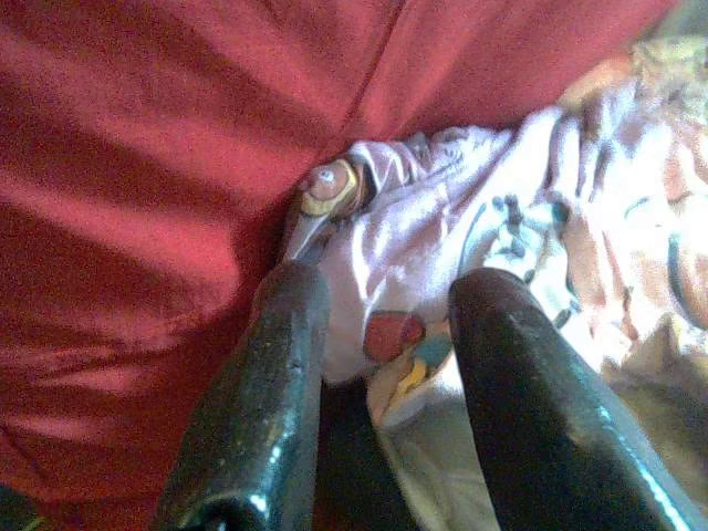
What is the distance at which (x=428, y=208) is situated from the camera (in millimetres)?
415

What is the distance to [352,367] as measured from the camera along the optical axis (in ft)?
1.315

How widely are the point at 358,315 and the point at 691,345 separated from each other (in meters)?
0.262

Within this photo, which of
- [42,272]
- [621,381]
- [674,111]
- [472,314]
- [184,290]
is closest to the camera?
[472,314]

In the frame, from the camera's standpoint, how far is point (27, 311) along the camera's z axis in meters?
0.240

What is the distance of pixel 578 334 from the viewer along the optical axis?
37.9 cm

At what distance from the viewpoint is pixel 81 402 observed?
13.16 inches

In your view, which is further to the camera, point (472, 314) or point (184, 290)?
point (184, 290)

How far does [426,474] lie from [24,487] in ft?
1.176

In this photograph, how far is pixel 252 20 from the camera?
0.616 feet

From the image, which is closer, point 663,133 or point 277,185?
point 277,185

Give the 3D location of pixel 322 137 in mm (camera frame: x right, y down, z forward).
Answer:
(-22, -89, 313)

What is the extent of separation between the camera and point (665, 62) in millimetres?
995

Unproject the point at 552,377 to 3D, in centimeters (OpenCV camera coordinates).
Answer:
(2.8, 1.6, 6.3)

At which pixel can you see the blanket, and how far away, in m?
(575, 221), 0.431 m

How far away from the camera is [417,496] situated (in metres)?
0.459

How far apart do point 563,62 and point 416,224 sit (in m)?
0.311

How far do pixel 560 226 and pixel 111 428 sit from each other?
0.448 metres
